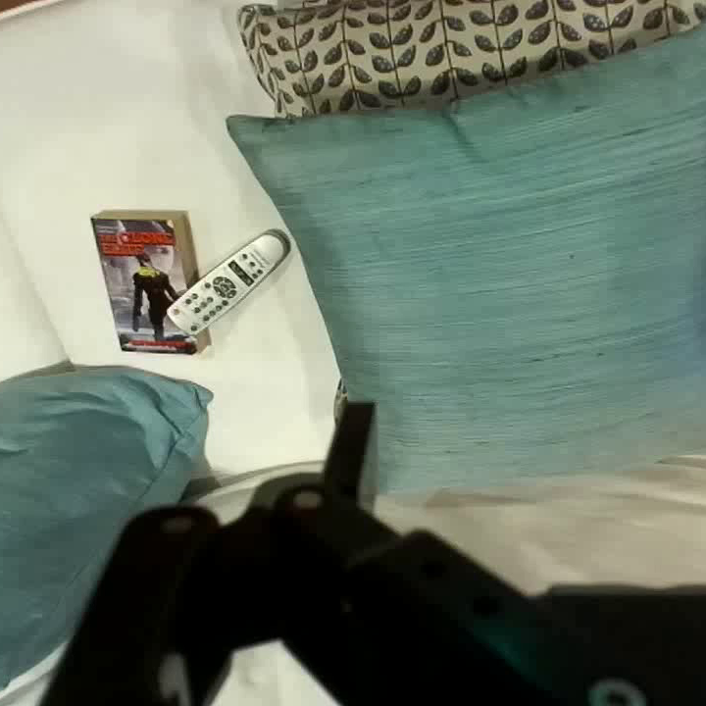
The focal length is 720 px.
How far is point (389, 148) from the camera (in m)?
0.50
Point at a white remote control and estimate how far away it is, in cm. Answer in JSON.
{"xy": [245, 268], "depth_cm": 83.2}
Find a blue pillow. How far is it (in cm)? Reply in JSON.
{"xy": [511, 219], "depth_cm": 49.9}
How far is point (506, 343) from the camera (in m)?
0.54
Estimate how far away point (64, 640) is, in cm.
77.9
